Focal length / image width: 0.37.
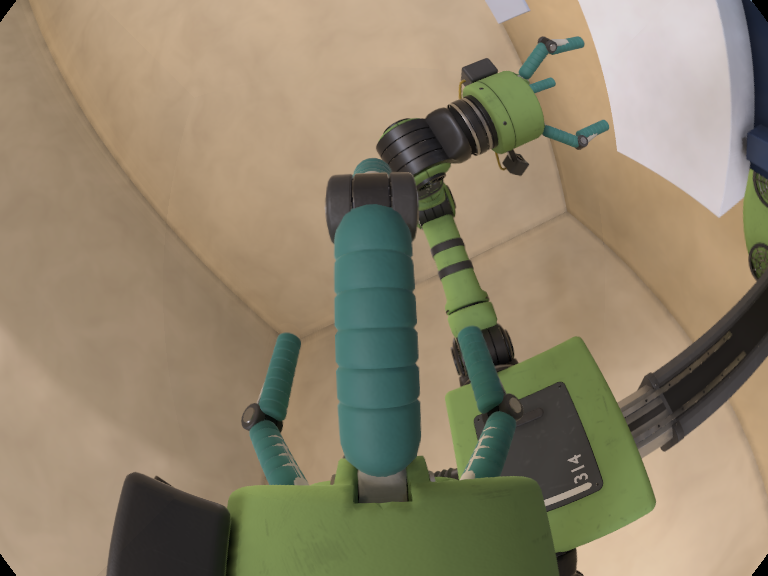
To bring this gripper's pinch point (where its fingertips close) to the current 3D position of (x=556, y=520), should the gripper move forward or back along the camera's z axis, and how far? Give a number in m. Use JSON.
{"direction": "forward", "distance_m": 0.058}

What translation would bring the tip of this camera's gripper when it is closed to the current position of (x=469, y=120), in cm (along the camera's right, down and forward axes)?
(8.3, -16.1, 9.1)

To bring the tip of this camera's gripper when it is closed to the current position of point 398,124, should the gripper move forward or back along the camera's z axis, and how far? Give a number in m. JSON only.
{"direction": "forward", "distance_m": 0.108}

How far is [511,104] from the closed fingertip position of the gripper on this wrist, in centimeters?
22.3

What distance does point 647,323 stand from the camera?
1.162 meters

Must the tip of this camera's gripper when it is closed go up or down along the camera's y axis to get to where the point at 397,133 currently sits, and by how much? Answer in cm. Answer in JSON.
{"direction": "up", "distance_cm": 15.0}

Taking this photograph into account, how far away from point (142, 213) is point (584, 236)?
3.828 m

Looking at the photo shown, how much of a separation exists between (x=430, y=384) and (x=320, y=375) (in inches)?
44.08

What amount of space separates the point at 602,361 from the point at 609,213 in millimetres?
1014

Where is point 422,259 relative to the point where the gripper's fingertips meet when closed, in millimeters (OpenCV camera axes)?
(345, -257, 2341)

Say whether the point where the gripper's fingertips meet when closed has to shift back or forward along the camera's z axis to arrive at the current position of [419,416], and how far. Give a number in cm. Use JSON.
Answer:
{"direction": "back", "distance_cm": 9.1}

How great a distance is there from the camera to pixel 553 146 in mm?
1782

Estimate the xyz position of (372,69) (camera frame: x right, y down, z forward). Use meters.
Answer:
(-0.077, -1.462, 1.487)

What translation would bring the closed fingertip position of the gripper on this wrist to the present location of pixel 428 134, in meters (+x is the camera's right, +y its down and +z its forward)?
(0.046, -0.151, 0.108)

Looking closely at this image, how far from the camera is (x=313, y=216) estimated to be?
7.120 feet

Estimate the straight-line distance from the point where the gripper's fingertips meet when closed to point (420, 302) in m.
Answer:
2.334

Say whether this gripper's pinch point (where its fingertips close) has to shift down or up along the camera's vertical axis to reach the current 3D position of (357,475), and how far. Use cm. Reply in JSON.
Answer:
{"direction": "down", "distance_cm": 2.9}

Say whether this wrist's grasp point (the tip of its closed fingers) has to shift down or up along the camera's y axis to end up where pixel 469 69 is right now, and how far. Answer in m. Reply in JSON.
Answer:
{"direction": "up", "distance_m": 0.233}

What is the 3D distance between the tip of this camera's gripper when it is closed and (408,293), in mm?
89

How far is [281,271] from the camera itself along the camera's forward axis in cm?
248.9
